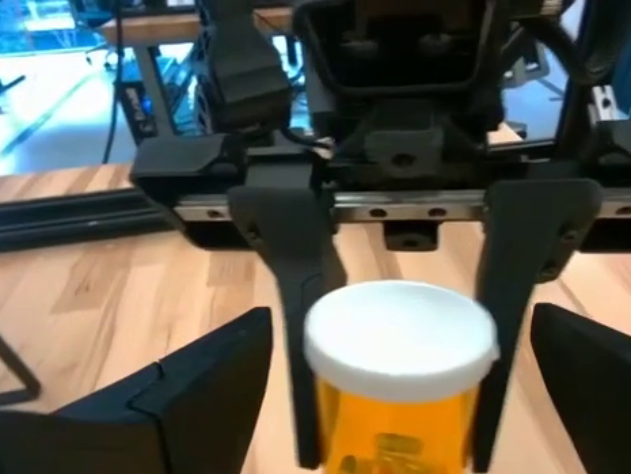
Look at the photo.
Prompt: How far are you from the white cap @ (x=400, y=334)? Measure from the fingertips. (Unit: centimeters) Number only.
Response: 0.9

